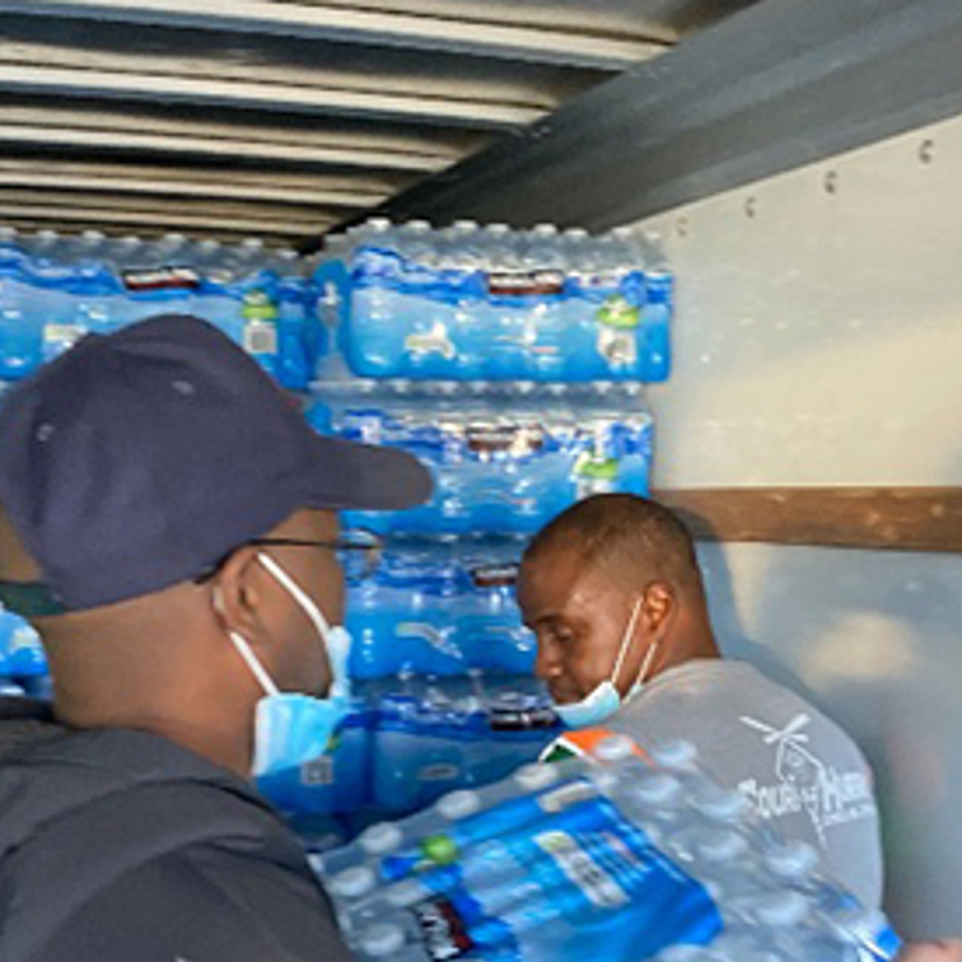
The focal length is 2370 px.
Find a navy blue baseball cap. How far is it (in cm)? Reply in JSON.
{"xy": [162, 463], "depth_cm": 119.7}
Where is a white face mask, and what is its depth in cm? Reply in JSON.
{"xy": [299, 711], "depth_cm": 133.4}
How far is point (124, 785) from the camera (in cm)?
113.1
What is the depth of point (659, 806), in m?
1.339
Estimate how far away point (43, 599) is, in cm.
120.3
